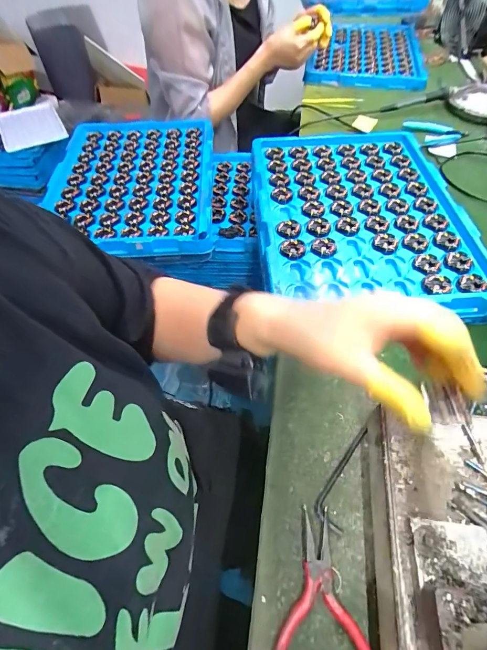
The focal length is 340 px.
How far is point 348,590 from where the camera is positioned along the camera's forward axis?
0.256 metres

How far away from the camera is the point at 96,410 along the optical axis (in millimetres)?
229

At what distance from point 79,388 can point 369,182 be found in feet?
1.610

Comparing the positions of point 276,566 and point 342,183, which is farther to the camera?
point 342,183

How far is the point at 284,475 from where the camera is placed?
308 mm

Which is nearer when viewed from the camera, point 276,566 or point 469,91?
point 276,566

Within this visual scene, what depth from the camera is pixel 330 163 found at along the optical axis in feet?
1.806

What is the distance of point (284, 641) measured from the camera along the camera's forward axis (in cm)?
23.3

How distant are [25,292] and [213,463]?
34.5cm

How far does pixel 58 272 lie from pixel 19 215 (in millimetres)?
44

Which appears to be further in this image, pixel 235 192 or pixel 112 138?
pixel 112 138

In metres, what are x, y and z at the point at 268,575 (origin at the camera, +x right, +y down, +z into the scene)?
(0.020, 0.194, 0.265)

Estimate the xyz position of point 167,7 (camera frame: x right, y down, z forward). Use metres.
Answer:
(-0.158, -0.661, 0.711)

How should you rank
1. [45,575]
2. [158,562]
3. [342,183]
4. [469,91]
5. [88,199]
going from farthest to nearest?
[469,91] → [88,199] → [342,183] → [158,562] → [45,575]

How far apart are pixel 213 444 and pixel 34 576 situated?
0.305m

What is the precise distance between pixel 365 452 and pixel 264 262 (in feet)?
0.812

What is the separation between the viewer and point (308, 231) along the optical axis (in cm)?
45.6

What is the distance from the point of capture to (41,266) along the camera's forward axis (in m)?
0.232

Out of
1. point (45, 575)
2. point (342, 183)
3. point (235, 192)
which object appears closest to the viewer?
point (45, 575)

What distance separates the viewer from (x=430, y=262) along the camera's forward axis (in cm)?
41.6

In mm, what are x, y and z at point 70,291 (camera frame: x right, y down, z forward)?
(-125, -25, 247)

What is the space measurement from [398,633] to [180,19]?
3.200ft

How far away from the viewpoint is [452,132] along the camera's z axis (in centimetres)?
63.1
